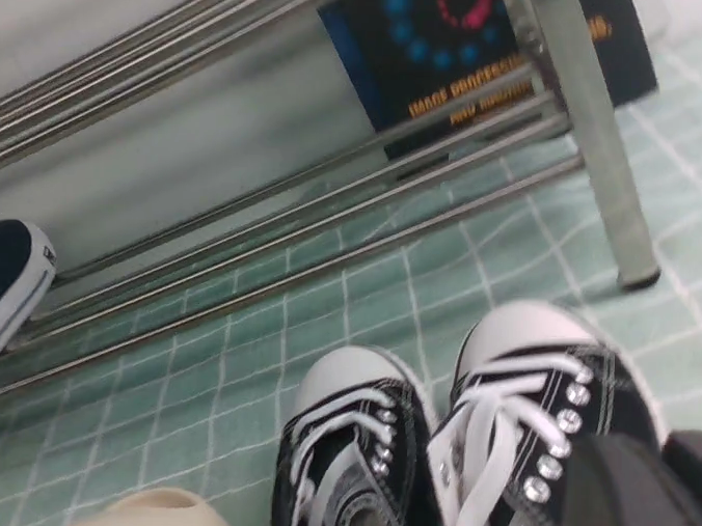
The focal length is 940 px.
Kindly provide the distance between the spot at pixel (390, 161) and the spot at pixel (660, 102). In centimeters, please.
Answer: Around 19 cm.
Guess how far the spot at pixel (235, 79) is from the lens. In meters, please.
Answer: Around 0.77 m.
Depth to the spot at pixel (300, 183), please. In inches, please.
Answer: Around 31 in.
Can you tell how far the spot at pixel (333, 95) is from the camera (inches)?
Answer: Around 31 in.
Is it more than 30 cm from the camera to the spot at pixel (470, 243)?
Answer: Yes.
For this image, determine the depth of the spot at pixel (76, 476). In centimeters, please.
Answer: Around 59 cm.
